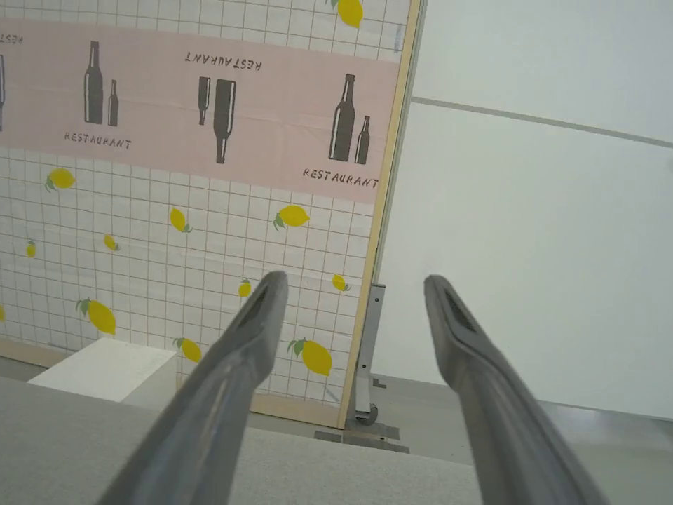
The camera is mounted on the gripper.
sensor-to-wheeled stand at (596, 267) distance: 95 centimetres
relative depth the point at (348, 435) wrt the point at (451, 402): -21 centimetres
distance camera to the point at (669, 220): 90 centimetres
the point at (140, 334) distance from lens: 92 centimetres
